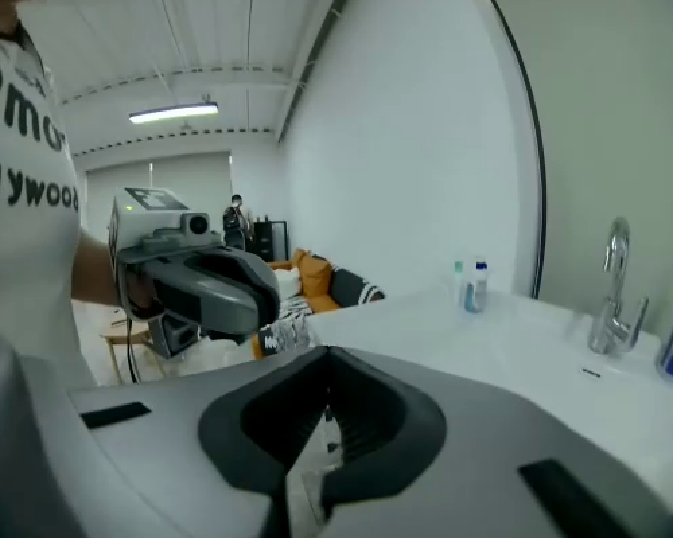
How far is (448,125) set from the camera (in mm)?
525

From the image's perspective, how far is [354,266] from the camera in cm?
132.7

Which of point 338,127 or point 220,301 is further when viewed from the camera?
point 338,127

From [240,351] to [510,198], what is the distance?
75.73 inches

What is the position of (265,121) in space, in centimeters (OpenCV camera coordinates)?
(-126.2, -260.3, 296.2)

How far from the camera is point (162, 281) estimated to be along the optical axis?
12.0 cm

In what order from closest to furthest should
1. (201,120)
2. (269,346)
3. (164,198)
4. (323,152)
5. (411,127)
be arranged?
(164,198)
(411,127)
(269,346)
(323,152)
(201,120)

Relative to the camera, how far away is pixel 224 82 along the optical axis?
1.55 m

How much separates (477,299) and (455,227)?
25.2 centimetres

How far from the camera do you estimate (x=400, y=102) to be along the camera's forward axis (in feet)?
2.26

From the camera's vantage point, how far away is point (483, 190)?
1.587 ft

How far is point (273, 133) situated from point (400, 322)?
4.30 metres

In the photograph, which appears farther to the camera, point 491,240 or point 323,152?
point 323,152

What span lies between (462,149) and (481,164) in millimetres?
86

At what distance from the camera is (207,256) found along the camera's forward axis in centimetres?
16.0

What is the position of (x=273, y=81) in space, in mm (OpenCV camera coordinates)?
(-733, -2180, 1752)

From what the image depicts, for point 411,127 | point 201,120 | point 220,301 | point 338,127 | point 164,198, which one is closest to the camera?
point 220,301

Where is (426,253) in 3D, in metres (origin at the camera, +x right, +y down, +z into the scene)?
(0.346, -0.056, 0.750)

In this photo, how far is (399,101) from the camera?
2.270 ft

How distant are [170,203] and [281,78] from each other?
8.995 feet

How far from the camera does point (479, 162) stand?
0.47 meters

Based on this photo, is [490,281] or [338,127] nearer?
[490,281]

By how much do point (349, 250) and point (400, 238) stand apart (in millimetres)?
541
